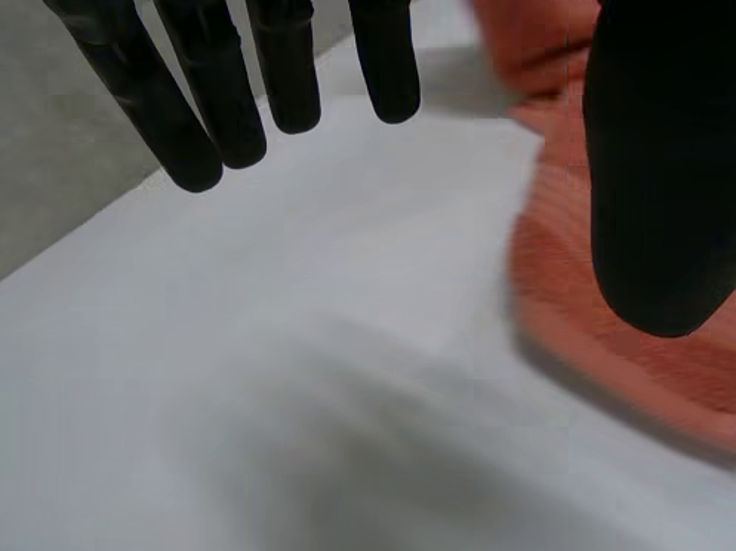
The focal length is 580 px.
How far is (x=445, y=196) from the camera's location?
1.269ft

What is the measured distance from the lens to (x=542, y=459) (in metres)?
0.220

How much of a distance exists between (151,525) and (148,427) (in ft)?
0.215

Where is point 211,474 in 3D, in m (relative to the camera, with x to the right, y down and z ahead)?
(-0.071, 0.091, 0.267)

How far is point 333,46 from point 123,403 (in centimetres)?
64.2

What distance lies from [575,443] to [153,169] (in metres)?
0.620

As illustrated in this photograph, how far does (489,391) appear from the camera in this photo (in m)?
0.253

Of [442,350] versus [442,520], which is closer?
[442,520]

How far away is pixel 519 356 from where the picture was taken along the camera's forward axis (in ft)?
0.863

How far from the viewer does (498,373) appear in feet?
0.848

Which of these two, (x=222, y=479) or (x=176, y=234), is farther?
(x=176, y=234)

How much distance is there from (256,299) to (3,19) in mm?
449

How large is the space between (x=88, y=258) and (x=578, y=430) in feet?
1.596

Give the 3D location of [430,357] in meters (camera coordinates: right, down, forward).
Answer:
(0.030, 0.039, 0.279)

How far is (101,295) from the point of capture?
1.555 ft

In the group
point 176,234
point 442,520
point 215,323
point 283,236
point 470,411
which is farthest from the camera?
point 176,234

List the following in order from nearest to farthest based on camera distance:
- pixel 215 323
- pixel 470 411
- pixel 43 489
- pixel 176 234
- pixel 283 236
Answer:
1. pixel 470 411
2. pixel 43 489
3. pixel 215 323
4. pixel 283 236
5. pixel 176 234

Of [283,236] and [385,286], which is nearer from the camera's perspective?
[385,286]

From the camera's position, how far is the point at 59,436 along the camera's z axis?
33.6 cm

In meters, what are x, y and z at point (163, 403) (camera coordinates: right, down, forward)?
(-0.112, 0.070, 0.321)

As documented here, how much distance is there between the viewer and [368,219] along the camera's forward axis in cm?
39.7

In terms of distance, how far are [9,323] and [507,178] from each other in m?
0.435

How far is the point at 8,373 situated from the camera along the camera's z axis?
433 mm
